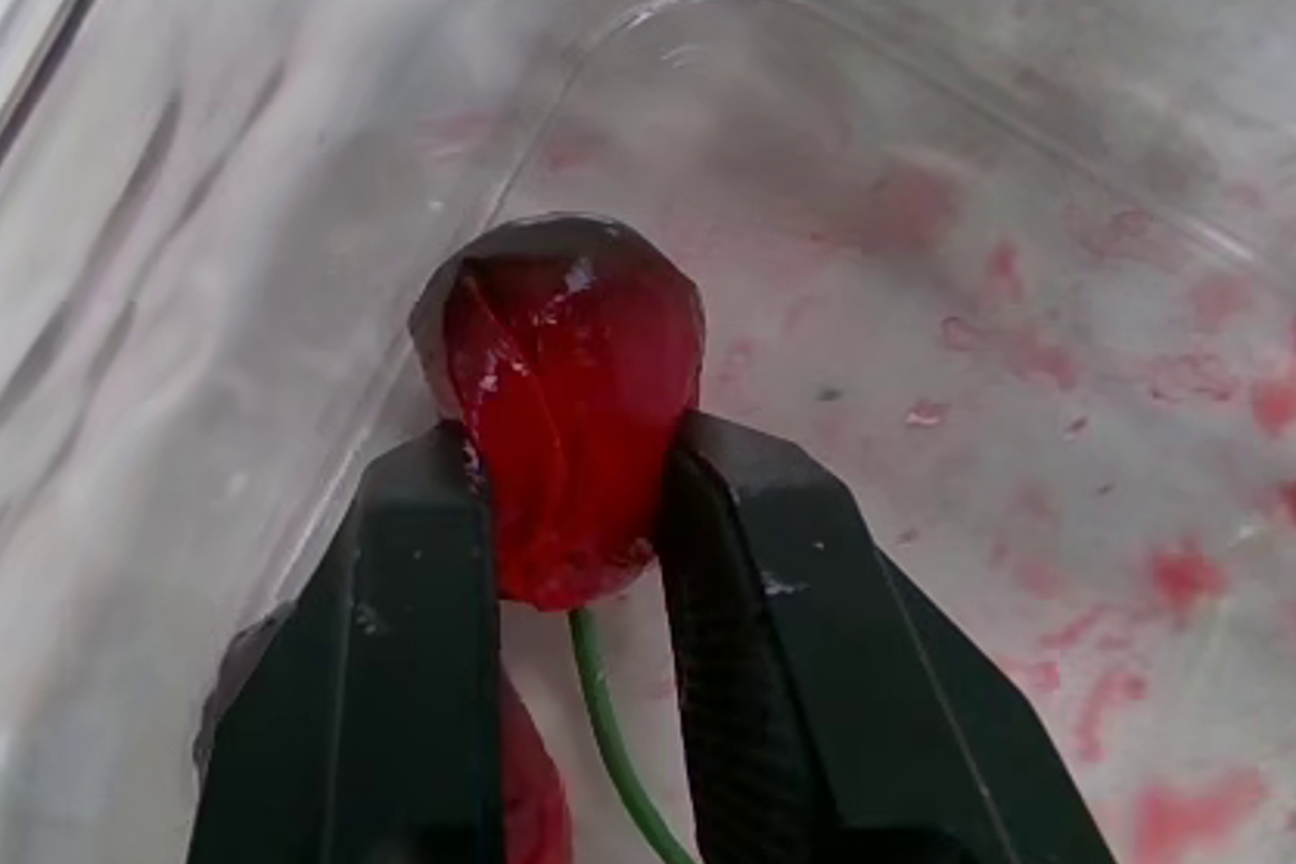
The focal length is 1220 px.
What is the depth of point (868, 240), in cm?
10.9
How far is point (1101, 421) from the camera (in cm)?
11.0
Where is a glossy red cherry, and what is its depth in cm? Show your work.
Pixel: (557, 327)
Opposite edges: (522, 222), (644, 568)
Size in the image = √((644 − 522)² + (568 − 222)²) = 367 px
Real size ≈ 3.0 cm
Depth = focal length × real size / size in the image = 1220 × 3.0 / 367 = 10.0 cm
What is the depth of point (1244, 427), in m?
0.109
